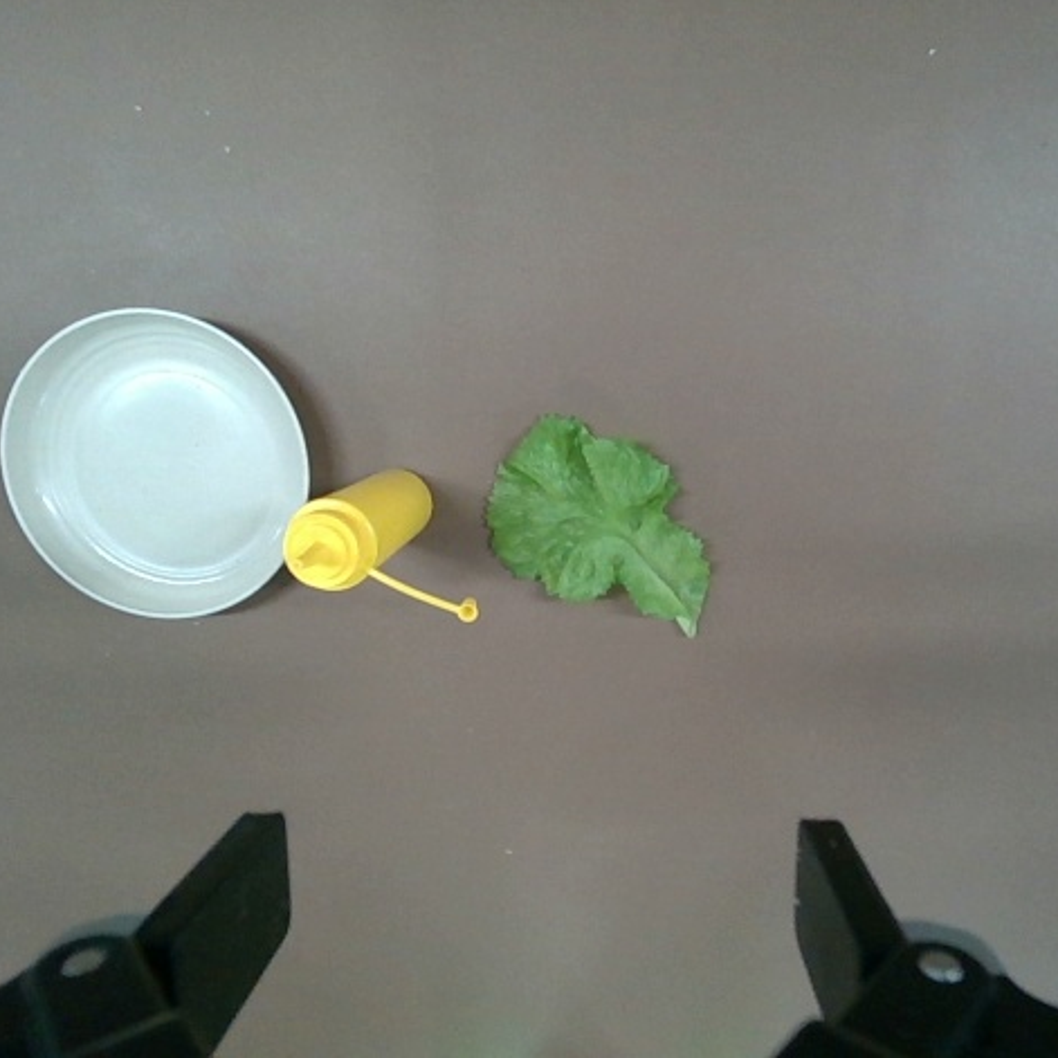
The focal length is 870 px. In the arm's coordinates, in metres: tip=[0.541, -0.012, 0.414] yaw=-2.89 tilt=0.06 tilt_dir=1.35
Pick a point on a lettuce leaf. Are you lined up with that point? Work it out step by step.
Lettuce leaf: at (600, 524)
Going straight down, the gripper lands at: (601, 510)
Offset right in the image: about 0.000 m
Offset up in the image: about -0.008 m
Image right, in the arm's axes = (cos(yaw), sin(yaw)) = (cos(-2.89), sin(-2.89)) = (-0.969, -0.249)
Image up, in the arm's axes = (-sin(yaw), cos(yaw)) = (0.249, -0.969)
Move = offset right * image right + offset up * image up = 0.000 * (-0.969, -0.249) + (-0.008) * (0.249, -0.969) = (-0.002, 0.008) m
Goal = tip + move = (0.541, -0.012) + (-0.002, 0.008) = (0.539, -0.004) m
Distance to move = sqrt((-0.002)^2 + 0.008^2) = 0.008 m
Lined up (within 0.02 m)? 0.008 < 0.02, so yes
